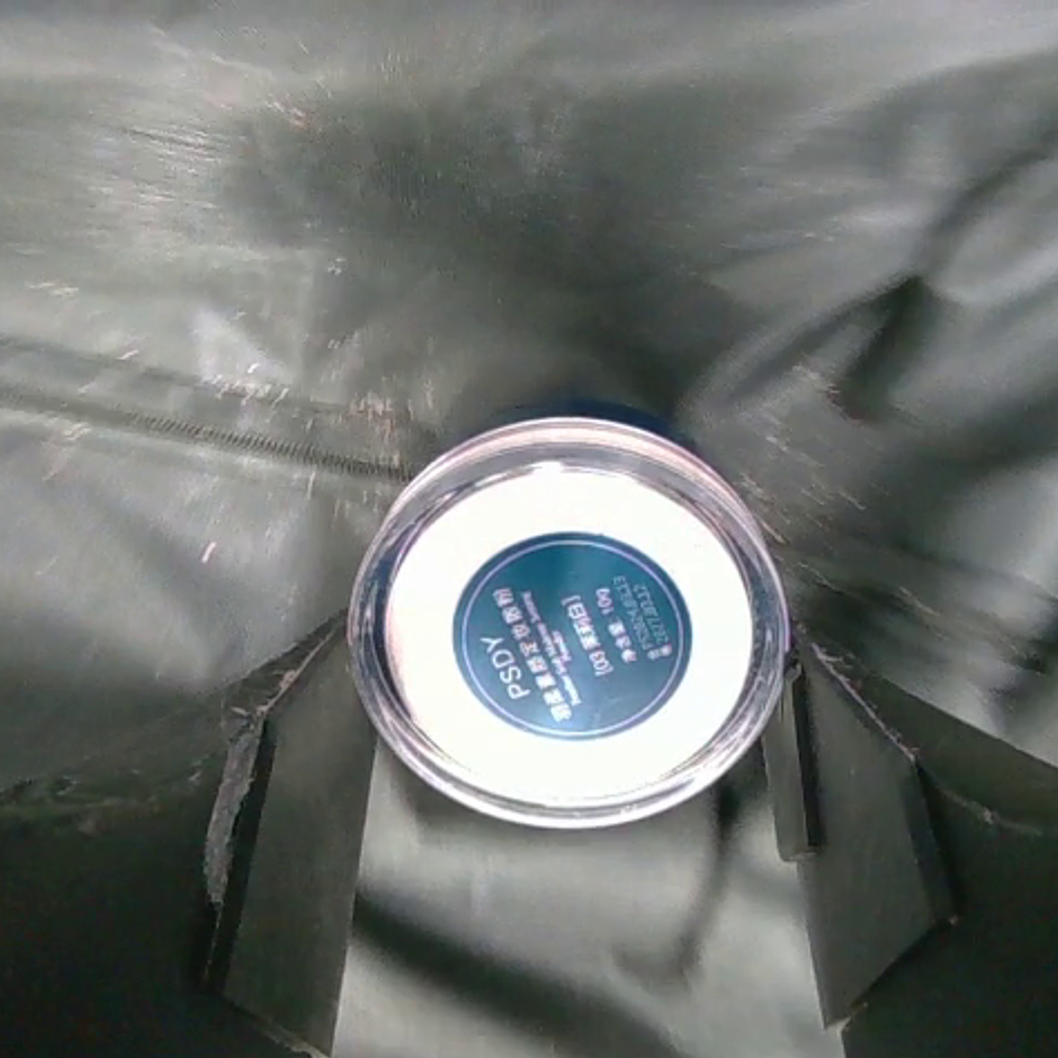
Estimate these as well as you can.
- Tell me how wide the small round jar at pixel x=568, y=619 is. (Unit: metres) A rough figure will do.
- 0.06m.
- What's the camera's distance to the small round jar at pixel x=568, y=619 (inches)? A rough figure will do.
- 5in.
